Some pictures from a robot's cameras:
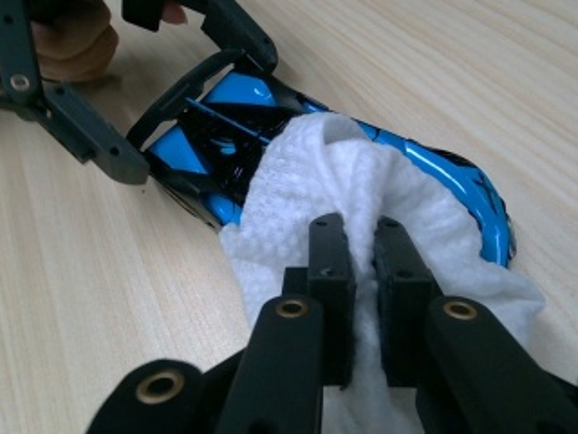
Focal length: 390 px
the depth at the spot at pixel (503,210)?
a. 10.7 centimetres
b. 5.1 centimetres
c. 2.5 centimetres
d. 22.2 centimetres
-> a
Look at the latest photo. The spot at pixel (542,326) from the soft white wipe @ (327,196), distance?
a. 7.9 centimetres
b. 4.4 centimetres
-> a
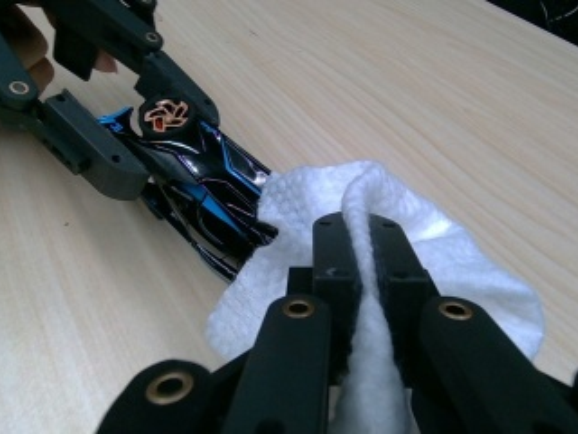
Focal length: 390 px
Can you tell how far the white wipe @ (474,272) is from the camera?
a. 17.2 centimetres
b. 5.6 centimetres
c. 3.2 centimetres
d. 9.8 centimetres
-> d
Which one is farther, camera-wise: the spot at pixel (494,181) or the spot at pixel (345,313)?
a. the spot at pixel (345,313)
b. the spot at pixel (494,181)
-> b
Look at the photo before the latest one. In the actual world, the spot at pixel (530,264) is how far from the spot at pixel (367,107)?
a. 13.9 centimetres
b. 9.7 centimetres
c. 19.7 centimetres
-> b
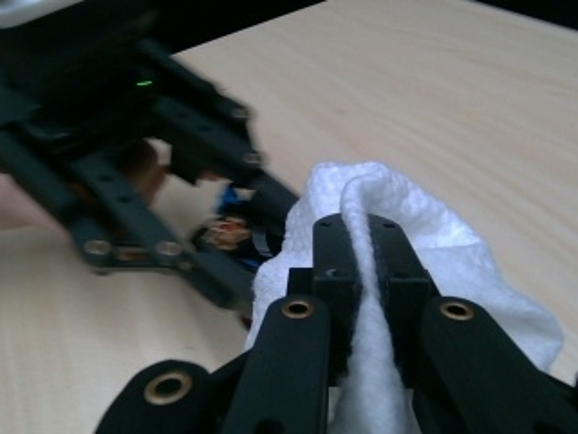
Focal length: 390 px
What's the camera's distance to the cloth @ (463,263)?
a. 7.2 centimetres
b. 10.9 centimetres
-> b
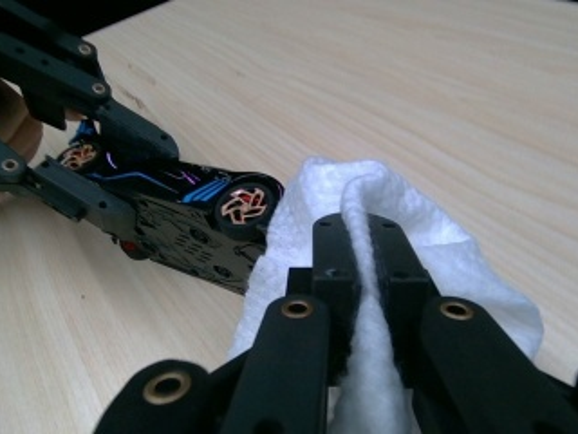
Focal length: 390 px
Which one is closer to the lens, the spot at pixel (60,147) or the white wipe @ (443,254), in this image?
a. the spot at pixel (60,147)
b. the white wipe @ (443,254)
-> b
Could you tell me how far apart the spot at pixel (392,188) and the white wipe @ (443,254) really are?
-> 2.5 centimetres
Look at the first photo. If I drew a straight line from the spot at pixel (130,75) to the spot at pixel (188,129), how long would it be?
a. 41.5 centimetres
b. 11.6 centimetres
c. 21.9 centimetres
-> b
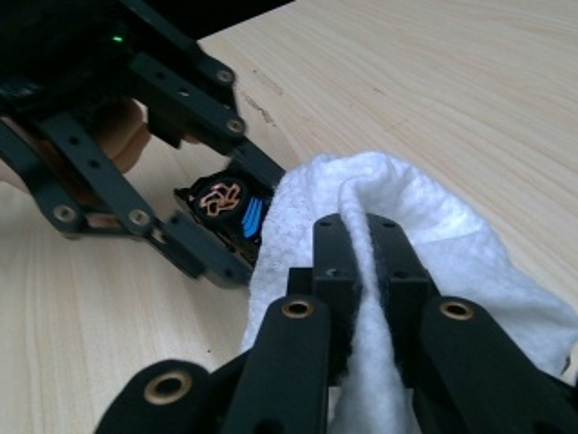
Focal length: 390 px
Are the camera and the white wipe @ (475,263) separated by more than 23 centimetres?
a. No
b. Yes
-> a
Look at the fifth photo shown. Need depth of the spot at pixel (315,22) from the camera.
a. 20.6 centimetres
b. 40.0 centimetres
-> b
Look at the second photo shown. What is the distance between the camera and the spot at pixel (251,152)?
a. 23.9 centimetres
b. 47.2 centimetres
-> a
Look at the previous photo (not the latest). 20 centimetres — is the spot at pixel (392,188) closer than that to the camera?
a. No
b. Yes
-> b
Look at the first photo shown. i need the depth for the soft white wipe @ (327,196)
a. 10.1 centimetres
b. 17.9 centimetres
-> a
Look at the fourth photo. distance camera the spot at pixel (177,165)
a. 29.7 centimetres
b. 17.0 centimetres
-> b
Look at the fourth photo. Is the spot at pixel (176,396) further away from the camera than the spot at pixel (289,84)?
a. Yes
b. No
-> b
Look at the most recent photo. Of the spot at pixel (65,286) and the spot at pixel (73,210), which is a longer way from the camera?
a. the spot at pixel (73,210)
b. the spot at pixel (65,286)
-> b
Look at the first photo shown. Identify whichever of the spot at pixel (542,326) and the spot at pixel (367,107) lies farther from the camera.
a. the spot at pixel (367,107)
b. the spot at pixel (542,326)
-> a
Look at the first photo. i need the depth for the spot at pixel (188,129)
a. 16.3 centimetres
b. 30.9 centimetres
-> a
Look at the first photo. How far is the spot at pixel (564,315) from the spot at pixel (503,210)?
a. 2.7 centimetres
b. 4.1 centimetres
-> b
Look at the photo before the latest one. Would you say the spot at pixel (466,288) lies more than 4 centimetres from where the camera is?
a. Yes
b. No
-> a
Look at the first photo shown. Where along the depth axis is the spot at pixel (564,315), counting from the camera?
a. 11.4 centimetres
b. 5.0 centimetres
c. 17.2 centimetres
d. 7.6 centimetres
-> a
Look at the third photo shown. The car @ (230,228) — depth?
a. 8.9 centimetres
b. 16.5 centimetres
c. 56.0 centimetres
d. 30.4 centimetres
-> b
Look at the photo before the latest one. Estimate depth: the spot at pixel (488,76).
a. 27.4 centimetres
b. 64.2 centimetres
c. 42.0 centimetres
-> a
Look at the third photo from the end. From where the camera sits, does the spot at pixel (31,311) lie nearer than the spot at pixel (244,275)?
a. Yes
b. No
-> b
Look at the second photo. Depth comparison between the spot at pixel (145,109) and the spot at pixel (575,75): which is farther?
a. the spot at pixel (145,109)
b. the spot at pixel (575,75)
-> b
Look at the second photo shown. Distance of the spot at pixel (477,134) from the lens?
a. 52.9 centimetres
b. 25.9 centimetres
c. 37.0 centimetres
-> b
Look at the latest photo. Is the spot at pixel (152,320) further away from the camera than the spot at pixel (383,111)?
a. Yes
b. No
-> b
